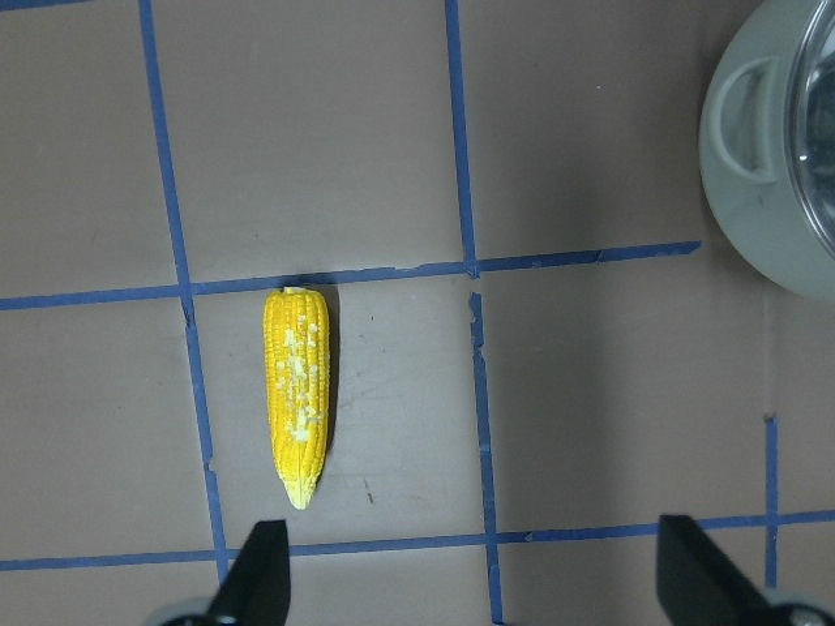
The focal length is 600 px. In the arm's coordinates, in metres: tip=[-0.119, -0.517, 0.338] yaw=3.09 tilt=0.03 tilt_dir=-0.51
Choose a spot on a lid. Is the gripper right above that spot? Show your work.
Lid: at (813, 198)
Going straight down, the gripper lands at: (450, 343)
Error right in the picture ≈ 0.209 m
Error up in the picture ≈ 0.101 m
Picture right, in the arm's axes = (cos(yaw), sin(yaw)) = (cos(3.09), sin(3.09)) = (-0.999, 0.052)
Picture up, in the arm's axes = (-sin(yaw), cos(yaw)) = (-0.052, -0.999)
Move = error right * picture right + error up * picture up = 0.209 * (-0.999, 0.052) + 0.101 * (-0.052, -0.999) = (-0.214, -0.090) m
Goal = tip + move = (-0.119, -0.517) + (-0.214, -0.090) = (-0.333, -0.607) m
Distance to move = sqrt((-0.214)^2 + (-0.090)^2) = 0.232 m
Lined up (within 0.02 m)? 0.232 >= 0.02, so no
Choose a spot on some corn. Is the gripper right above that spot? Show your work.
Corn: at (296, 359)
Going straight down, the gripper lands at: (450, 343)
Error right in the picture ≈ -0.117 m
Error up in the picture ≈ -0.003 m
Picture right, in the arm's axes = (cos(yaw), sin(yaw)) = (cos(3.09), sin(3.09)) = (-0.999, 0.052)
Picture up, in the arm's axes = (-sin(yaw), cos(yaw)) = (-0.052, -0.999)
Move = error right * picture right + error up * picture up = -0.117 * (-0.999, 0.052) + (-0.003) * (-0.052, -0.999) = (0.117, -0.003) m
Goal = tip + move = (-0.119, -0.517) + (0.117, -0.003) = (-0.002, -0.520) m
Distance to move = sqrt(0.117^2 + (-0.003)^2) = 0.117 m
Lined up (within 0.02 m)? 0.117 >= 0.02, so no
